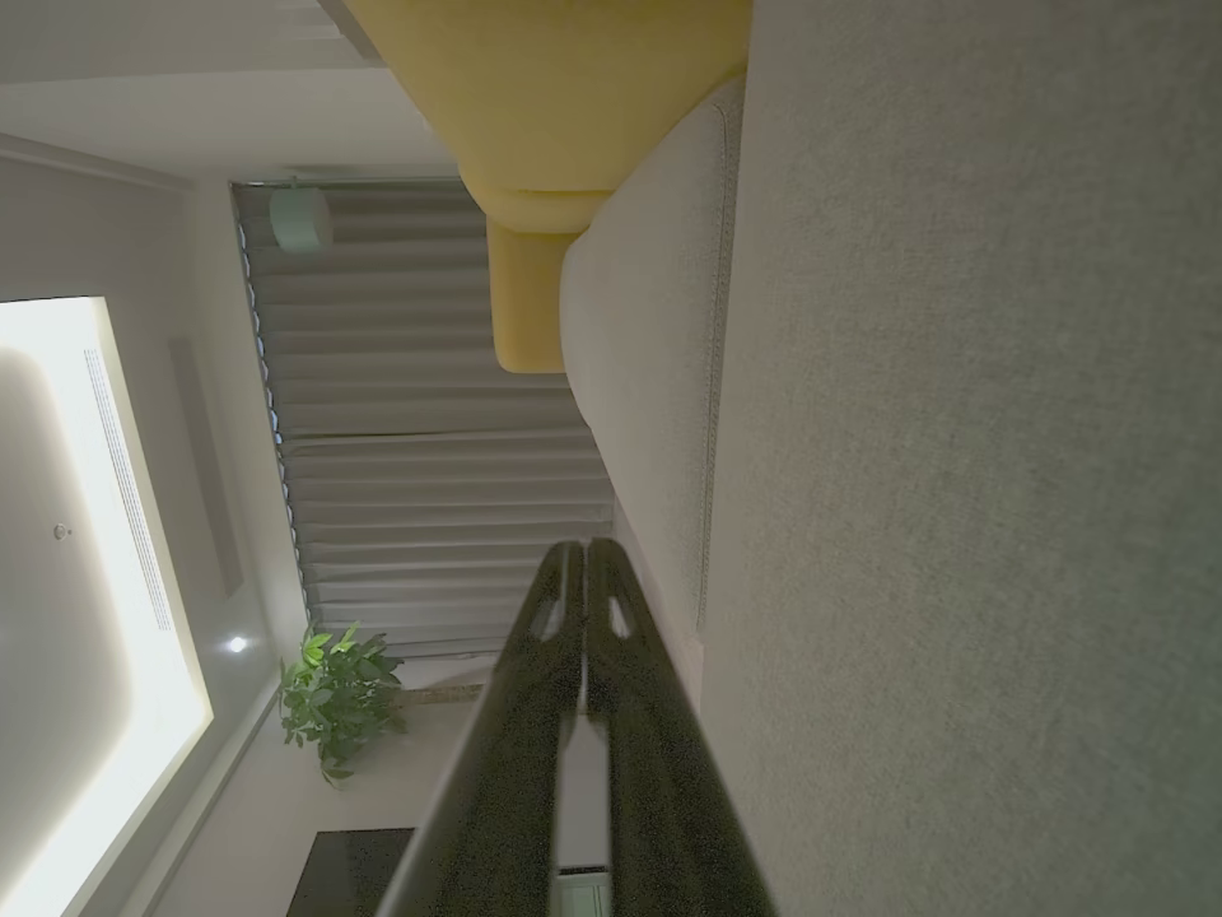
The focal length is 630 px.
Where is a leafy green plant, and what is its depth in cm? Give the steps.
Location: (337, 694)
Opposite edges: (337, 635), (345, 776)
Size in the image = √((345 − 337)² + (776 − 635)²) = 141 px
True size ≈ 75.3 cm
Depth = focal length × true size ÷ size in the image = 630 × 75.3 ÷ 141 = 336.4 cm
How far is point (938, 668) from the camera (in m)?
0.176
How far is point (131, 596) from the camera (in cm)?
287.3
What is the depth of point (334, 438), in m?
3.795
